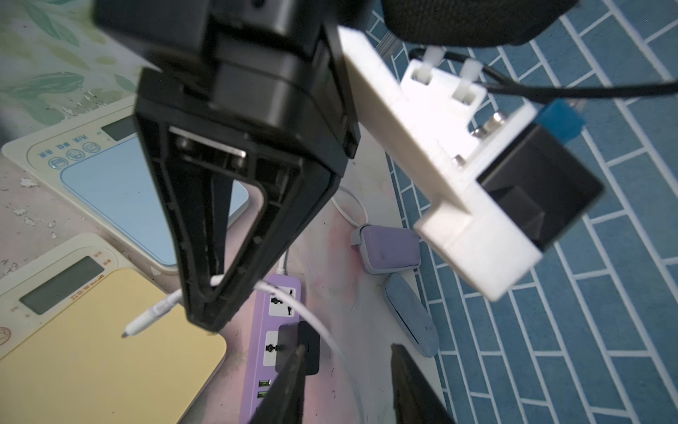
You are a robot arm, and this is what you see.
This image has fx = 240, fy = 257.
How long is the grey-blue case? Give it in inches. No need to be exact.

approximately 6 in

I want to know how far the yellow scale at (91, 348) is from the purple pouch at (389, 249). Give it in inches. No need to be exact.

approximately 16 in

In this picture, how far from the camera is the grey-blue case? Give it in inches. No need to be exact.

approximately 17 in

